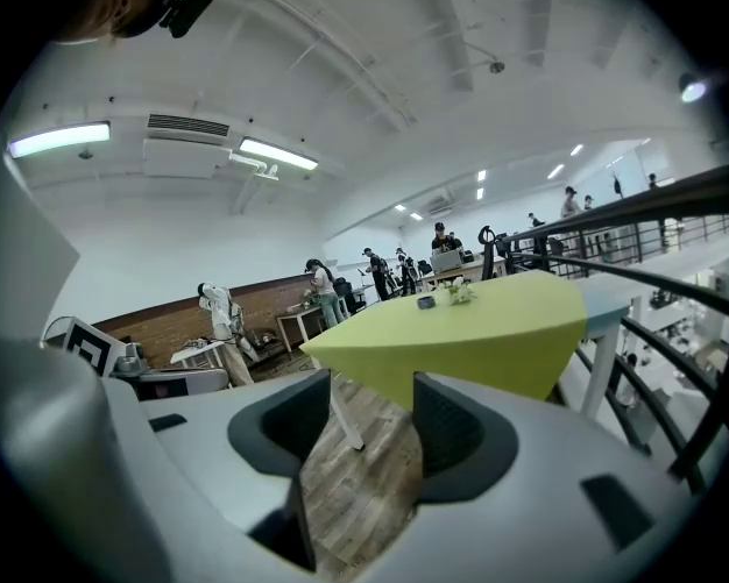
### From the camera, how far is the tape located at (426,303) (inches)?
32.0 inches

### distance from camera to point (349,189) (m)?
3.336 meters

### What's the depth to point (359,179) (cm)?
316.1 centimeters

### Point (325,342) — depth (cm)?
75.5 centimeters

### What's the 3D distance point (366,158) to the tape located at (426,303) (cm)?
341.4 centimeters

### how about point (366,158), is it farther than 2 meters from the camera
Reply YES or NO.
YES

